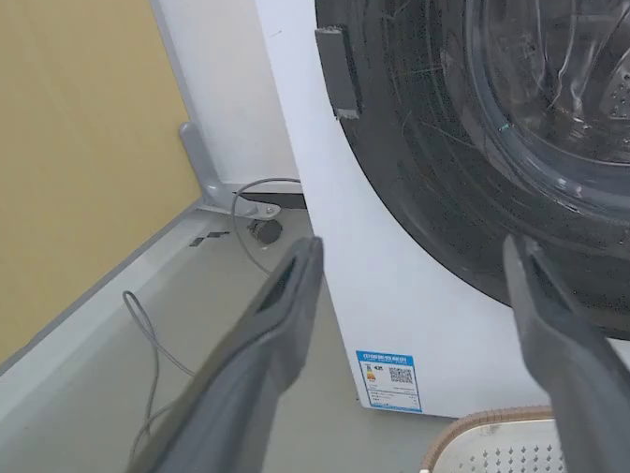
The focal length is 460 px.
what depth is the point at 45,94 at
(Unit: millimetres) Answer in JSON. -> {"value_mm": 815}
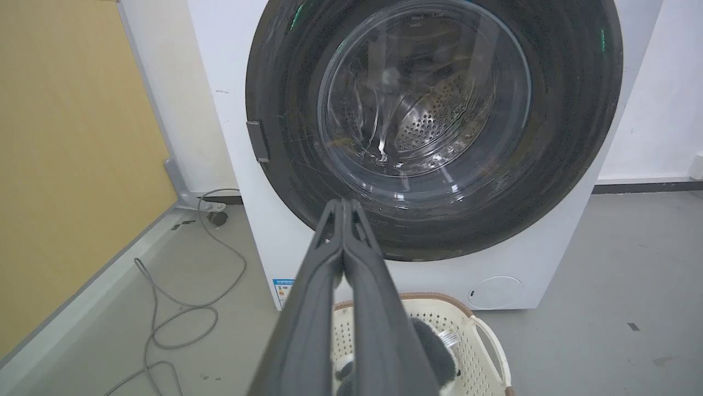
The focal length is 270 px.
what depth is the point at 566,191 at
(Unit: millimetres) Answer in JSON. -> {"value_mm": 395}
